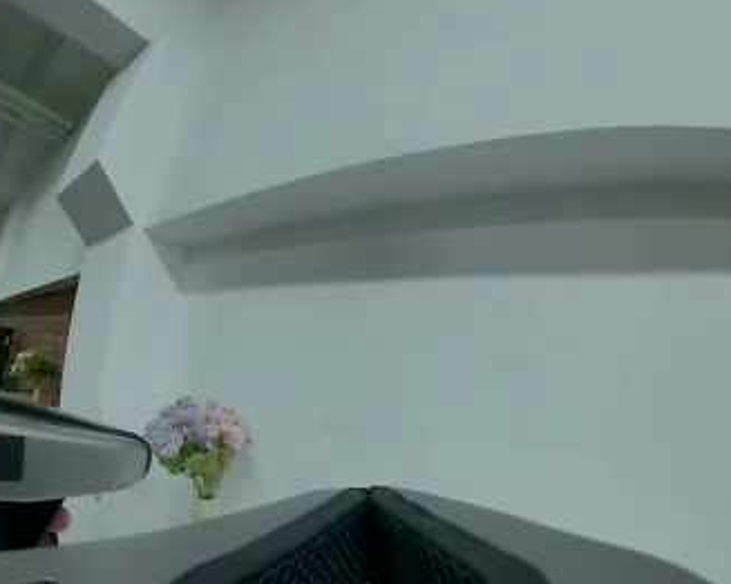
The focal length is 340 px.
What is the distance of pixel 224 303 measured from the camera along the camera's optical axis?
0.86 m

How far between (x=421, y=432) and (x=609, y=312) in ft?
1.22

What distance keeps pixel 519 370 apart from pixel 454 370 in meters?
0.11

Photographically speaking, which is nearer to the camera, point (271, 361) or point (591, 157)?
point (591, 157)

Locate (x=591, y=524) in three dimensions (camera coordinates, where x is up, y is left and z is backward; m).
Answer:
(-0.349, -0.351, -0.388)

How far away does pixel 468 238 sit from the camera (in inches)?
24.00

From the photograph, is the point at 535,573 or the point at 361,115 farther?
the point at 361,115

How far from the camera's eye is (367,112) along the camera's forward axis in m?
0.58

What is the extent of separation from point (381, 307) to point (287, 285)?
25.0 cm

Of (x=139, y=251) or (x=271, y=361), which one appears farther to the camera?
(x=139, y=251)

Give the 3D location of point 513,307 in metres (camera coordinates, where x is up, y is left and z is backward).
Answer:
(-0.023, -0.248, -0.541)

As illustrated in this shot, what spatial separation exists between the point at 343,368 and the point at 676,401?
582 mm

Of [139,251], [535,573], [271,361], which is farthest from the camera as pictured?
[139,251]

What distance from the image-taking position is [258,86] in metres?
0.80

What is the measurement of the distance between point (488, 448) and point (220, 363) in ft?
2.17

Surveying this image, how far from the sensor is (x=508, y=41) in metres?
0.50

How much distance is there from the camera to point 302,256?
77.6 centimetres

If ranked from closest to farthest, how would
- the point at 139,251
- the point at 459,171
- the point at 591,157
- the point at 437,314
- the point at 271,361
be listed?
the point at 591,157 → the point at 459,171 → the point at 437,314 → the point at 271,361 → the point at 139,251

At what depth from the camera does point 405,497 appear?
0.09 m

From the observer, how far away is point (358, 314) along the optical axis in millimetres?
669

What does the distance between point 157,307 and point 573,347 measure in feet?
3.39

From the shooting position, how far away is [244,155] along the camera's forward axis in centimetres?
72.3

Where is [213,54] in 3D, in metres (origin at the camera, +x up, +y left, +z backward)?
(0.848, 0.530, -1.029)
